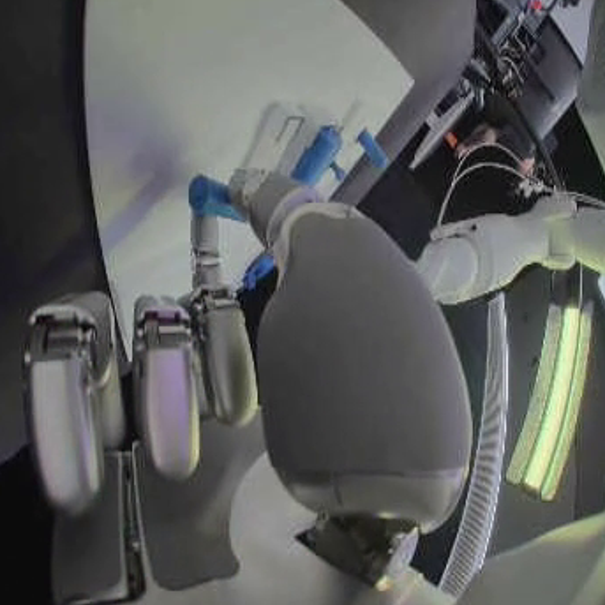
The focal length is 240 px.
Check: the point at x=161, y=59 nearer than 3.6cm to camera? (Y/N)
N
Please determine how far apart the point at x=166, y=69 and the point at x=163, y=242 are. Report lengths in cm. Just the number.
10.9
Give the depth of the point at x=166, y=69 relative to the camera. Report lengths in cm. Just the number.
6.5
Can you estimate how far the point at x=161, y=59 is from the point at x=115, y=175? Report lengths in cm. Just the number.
5.0
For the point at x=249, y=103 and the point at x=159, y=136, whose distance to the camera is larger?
point at x=249, y=103
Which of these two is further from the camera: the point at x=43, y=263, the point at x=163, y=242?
point at x=163, y=242
